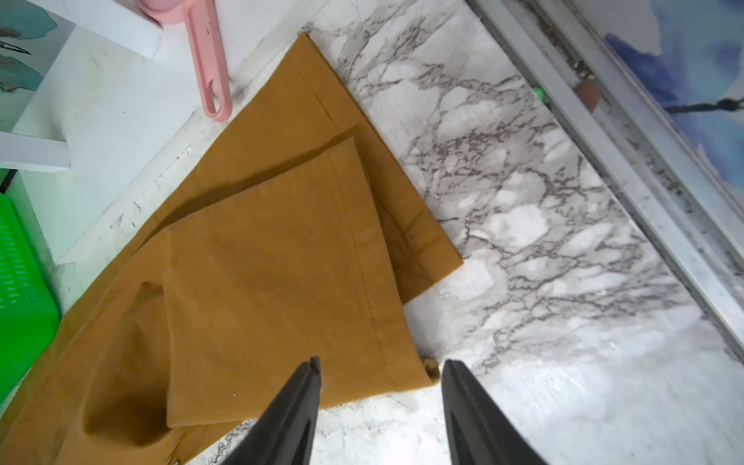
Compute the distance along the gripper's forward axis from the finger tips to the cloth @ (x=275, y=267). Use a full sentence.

In the pointing direction, the distance still to close between the jaws and the cloth is 8.5 centimetres.

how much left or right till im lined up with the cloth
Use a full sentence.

The left/right displacement of the cloth relative to the tool tip is 7.1 centimetres to the left.

